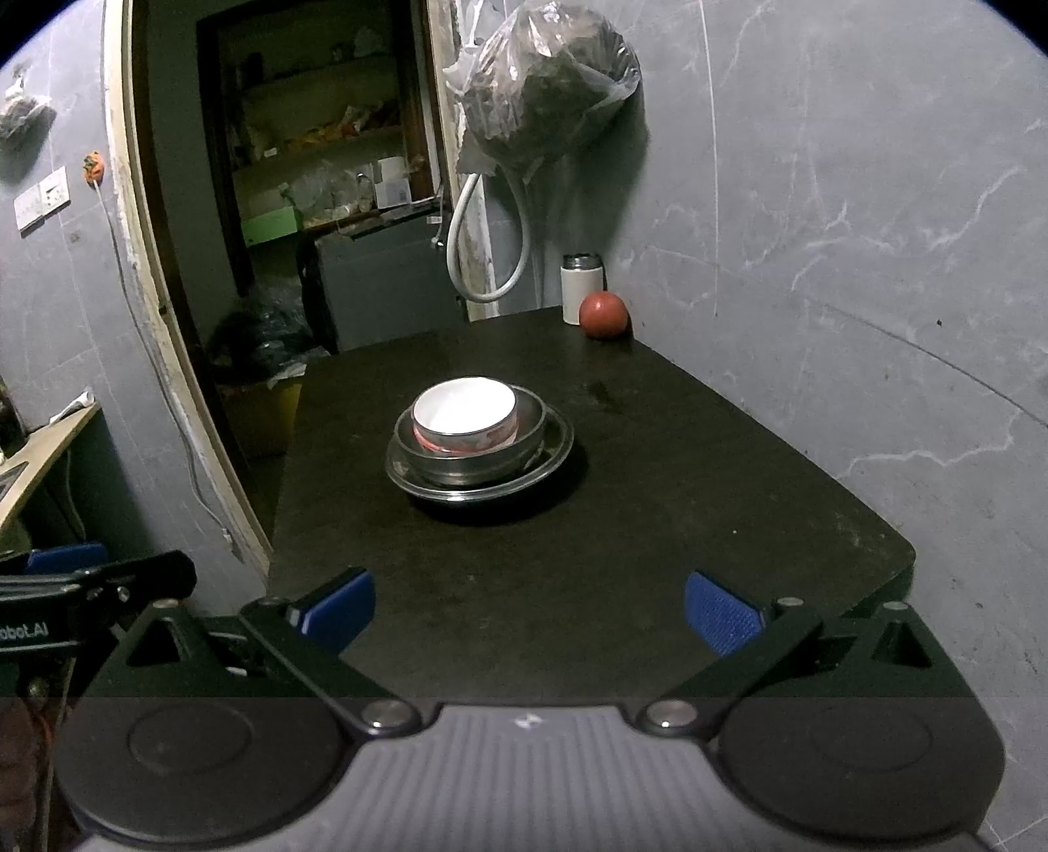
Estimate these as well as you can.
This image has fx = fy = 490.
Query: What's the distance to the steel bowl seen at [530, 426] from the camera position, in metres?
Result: 0.388 metres
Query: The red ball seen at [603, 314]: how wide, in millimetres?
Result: 74 millimetres
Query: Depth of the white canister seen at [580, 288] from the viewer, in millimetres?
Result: 722 millimetres
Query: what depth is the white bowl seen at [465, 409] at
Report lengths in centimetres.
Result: 39.4 centimetres
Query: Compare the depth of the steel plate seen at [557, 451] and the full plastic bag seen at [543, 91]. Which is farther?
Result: the full plastic bag
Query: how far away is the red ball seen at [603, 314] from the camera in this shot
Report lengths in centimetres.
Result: 66.8 centimetres
